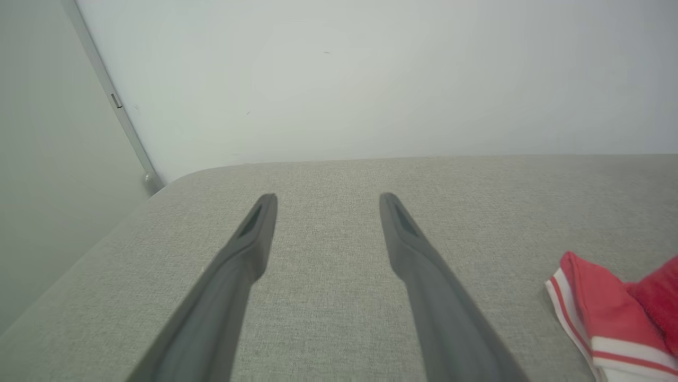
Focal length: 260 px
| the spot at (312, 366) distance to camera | 17.7 cm. |
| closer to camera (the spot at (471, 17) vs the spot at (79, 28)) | The spot at (471, 17). |
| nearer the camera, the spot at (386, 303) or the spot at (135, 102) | The spot at (386, 303). |
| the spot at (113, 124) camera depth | 66.5 cm. |
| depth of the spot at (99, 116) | 62.5 cm. |
